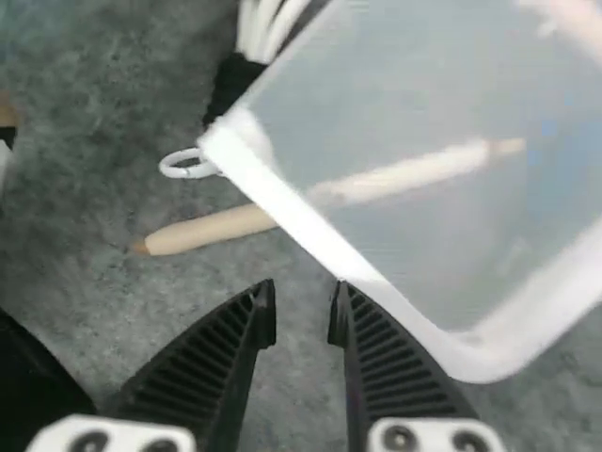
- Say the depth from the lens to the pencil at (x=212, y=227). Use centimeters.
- roughly 15.6 centimeters
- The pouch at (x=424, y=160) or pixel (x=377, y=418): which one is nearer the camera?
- pixel (x=377, y=418)
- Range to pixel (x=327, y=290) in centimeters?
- roughly 16.4 centimeters
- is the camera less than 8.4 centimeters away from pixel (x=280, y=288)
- no
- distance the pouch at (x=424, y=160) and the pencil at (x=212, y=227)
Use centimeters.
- roughly 8.2 centimeters
